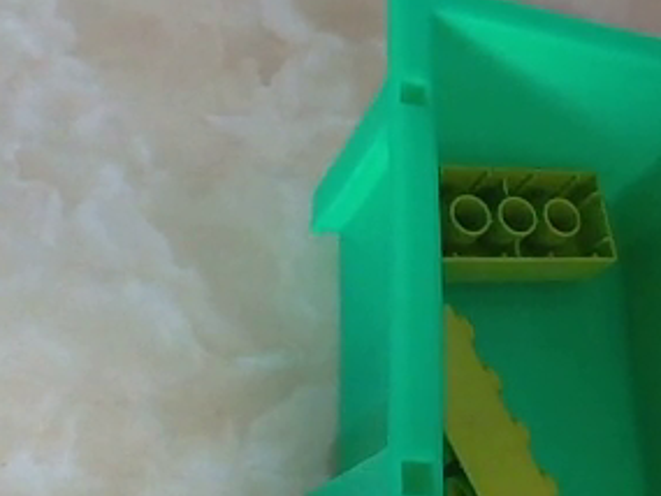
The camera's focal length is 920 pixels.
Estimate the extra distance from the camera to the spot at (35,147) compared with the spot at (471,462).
3.9cm.
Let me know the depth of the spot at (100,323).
25.5cm.
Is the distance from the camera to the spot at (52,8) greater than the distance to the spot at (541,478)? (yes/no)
Yes.
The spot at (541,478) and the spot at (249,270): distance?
10.2cm.
